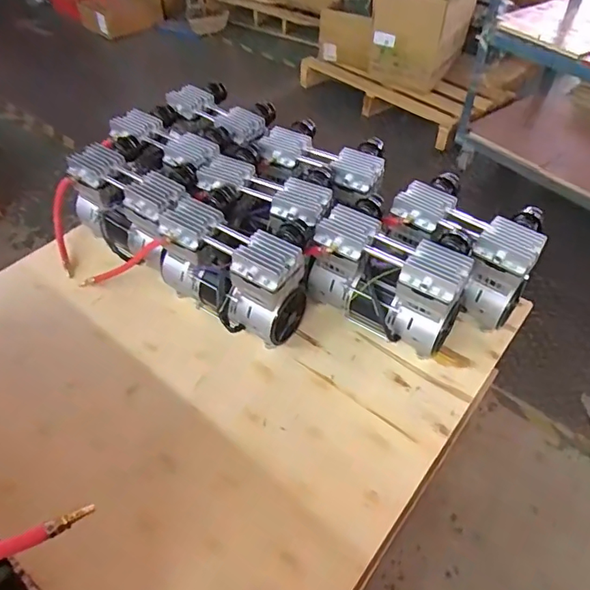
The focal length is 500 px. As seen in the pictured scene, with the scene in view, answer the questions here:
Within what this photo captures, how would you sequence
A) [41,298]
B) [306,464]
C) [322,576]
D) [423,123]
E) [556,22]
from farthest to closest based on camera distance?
[423,123] > [556,22] > [41,298] > [306,464] > [322,576]

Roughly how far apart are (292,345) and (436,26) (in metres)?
2.00

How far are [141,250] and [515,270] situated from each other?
0.77 metres

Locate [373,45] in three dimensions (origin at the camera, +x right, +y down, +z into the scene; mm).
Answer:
(407, -1300, 2582)

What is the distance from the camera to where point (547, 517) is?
113.0 centimetres

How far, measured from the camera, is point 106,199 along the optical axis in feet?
3.84

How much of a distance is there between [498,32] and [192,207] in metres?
1.46

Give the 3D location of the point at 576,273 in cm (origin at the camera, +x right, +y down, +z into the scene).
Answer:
(116.4, -8.9, 204.8)

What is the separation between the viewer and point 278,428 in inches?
34.71

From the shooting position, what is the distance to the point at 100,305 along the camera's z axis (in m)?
1.14

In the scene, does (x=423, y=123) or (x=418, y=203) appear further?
(x=423, y=123)

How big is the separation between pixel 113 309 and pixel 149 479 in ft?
1.45

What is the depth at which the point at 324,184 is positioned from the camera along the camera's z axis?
1101 mm

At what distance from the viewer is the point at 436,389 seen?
959 mm

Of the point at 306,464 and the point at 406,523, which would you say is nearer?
the point at 306,464

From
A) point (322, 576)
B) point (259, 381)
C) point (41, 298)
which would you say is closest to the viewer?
point (322, 576)

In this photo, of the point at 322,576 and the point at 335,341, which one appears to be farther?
the point at 335,341

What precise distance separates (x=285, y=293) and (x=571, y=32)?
1.86 meters

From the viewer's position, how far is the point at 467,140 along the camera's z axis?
2.14 metres

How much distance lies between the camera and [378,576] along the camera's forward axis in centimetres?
105.4

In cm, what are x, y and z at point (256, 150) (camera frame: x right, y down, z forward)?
(-9.3, -34.7, 119.1)

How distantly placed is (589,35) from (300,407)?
1907 mm

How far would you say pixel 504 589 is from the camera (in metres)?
1.04
